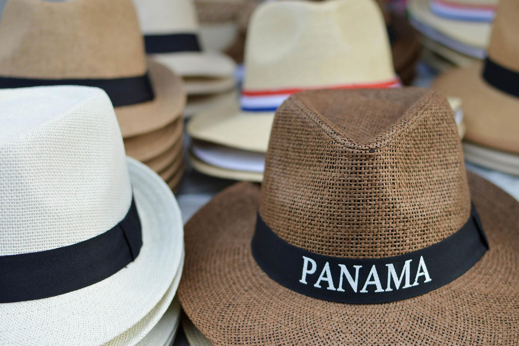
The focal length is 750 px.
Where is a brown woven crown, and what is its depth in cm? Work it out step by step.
Position in the image: (365, 172)
Edge pixels: (264, 175), (463, 169)
Size in pixels = √((463 - 264)² + (175 - 169)²) = 199 px
Actual size ≈ 15.5 cm
Distance = focal length · actual size / size in pixels = 750 · 15.5 / 199 = 58.4 cm
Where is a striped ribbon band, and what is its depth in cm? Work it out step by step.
Position in the image: (282, 95)
Edge pixels: (240, 102), (398, 81)
Size in pixels = √((398 - 240)² + (102 - 81)²) = 159 px
Actual size ≈ 17.5 cm
Distance = focal length · actual size / size in pixels = 750 · 17.5 / 159 = 82.5 cm
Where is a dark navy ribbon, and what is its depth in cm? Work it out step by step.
Position in the image: (370, 269)
Edge pixels: (264, 269), (484, 253)
Size in pixels = √((484 - 264)² + (269 - 253)²) = 221 px
Actual size ≈ 17.1 cm
Distance = focal length · actual size / size in pixels = 750 · 17.1 / 221 = 58.0 cm
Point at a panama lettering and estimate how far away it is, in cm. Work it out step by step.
Position in the image: (364, 276)
Edge pixels: (301, 276), (428, 276)
Size in pixels = 428 - 301 = 127 px
Actual size ≈ 9.7 cm
Distance = focal length · actual size / size in pixels = 750 · 9.7 / 127 = 57.3 cm
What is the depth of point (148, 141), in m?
0.746
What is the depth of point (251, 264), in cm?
63.7
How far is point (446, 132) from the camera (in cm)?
59.9
